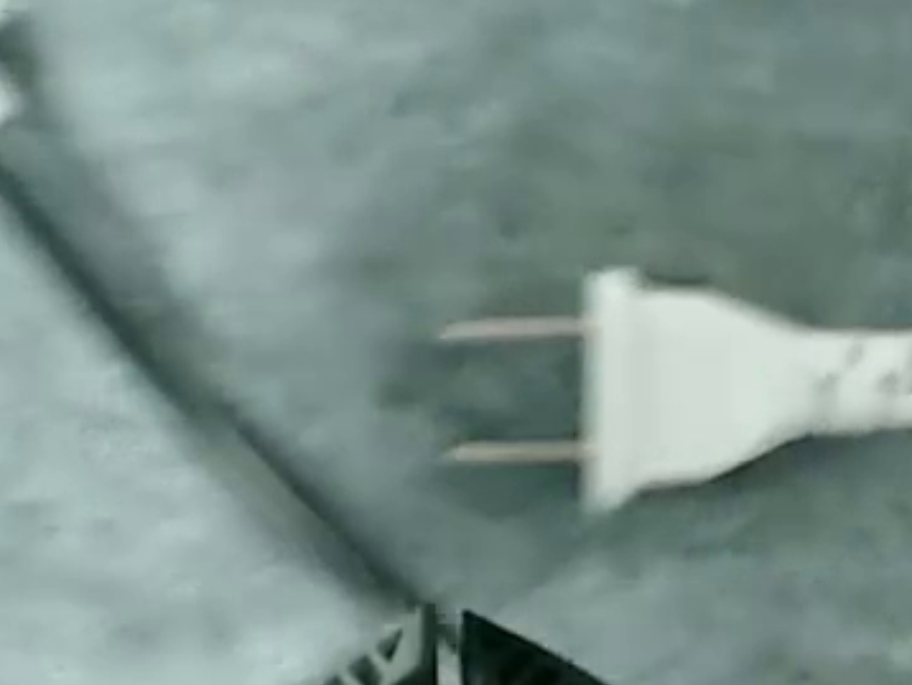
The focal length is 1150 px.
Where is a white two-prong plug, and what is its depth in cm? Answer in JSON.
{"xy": [706, 383], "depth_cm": 11.7}
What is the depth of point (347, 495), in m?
0.132
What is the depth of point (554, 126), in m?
0.123
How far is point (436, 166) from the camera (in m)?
0.124
